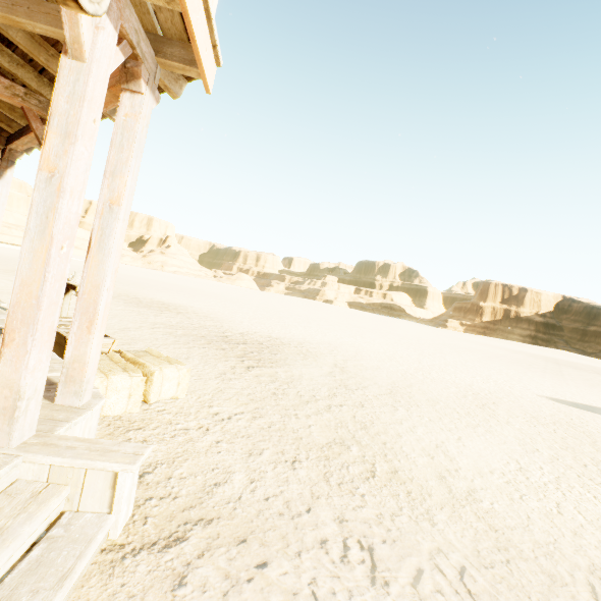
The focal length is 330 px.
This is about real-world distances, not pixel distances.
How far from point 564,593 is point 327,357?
24.3ft

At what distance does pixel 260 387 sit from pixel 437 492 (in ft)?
9.86

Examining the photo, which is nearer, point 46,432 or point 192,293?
point 46,432

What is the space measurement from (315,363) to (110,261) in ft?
20.5

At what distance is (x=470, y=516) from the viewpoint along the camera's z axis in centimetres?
283

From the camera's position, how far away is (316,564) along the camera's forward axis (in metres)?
2.03

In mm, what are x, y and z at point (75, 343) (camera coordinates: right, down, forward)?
(-1704, 329, 2546)

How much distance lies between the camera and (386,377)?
818 cm

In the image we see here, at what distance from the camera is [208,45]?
2440mm

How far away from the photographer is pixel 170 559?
1.89m

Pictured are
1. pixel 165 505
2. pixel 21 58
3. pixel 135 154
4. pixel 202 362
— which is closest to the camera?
pixel 165 505

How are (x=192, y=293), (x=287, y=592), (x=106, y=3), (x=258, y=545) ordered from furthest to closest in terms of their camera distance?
1. (x=192, y=293)
2. (x=258, y=545)
3. (x=287, y=592)
4. (x=106, y=3)

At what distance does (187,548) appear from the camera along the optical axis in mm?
1985

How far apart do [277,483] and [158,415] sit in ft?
5.41

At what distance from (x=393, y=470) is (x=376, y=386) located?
3634mm

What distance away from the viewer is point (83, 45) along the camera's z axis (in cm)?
182

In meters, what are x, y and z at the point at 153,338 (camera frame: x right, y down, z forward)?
(-3.29, 0.86, 7.46)

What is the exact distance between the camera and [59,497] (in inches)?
71.8

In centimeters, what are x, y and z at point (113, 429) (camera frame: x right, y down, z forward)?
(-177, 123, 319)

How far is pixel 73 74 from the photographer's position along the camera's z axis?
6.13 ft

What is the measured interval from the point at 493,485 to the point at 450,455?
1.99 ft

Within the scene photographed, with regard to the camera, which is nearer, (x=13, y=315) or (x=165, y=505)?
(x=13, y=315)

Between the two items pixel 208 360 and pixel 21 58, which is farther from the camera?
pixel 208 360
